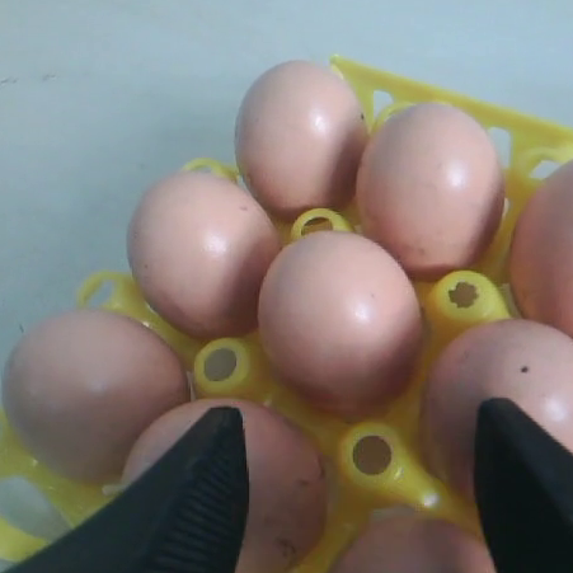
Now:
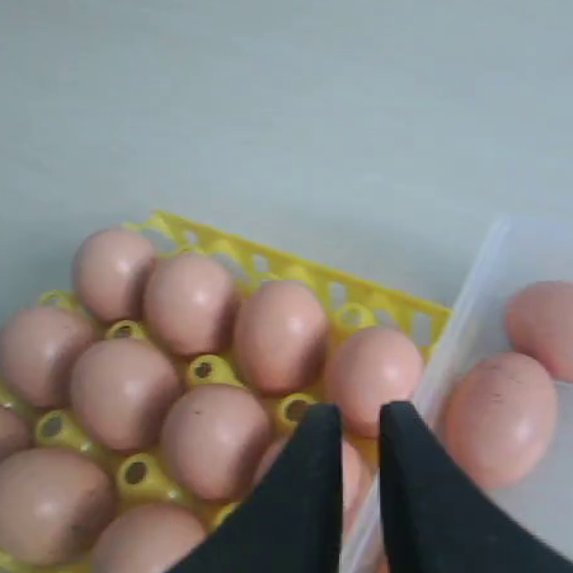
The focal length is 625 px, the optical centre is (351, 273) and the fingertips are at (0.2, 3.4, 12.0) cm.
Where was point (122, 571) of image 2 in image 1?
out of view
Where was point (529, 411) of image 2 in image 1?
out of view
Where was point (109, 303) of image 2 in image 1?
[297, 180]
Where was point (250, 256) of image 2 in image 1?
[486, 127]
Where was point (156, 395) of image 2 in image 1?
[399, 330]
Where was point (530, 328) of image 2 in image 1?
out of view
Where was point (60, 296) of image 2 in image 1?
[214, 168]
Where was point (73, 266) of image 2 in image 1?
[240, 118]
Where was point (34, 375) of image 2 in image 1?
[197, 278]
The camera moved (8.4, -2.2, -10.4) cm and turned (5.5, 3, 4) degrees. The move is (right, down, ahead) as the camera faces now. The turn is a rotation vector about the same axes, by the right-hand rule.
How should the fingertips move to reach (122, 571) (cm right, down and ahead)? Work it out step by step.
In image 1: out of view, so can't triangulate
Depth ≈ 21.3 cm
Right of the camera ≈ -7.7 cm
Down from the camera ≈ 10.0 cm
From the fingertips = (right, down, depth) − fingertips = (-7.7, 10.0, 21.3) − (0.2, 3.4, 12.0) = (-7.9, 6.6, 9.3) cm
Would the fingertips close on that exact spot? no
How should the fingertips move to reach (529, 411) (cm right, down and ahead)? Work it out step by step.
In image 1: out of view, so can't triangulate
Depth ≈ 24.4 cm
Right of the camera = (x − centre x) × depth ÷ focal length = (529 − 351) × 24.4 ÷ 625 = 6.9 cm
Down from the camera = (y − centre y) × depth ÷ focal length = (411 − 273) × 24.4 ÷ 625 = 5.4 cm
From the fingertips = (right, down, depth) − fingertips = (6.9, 5.4, 24.4) − (0.2, 3.4, 12.0) = (6.7, 2.0, 12.4) cm
Would the fingertips close on that exact spot? no
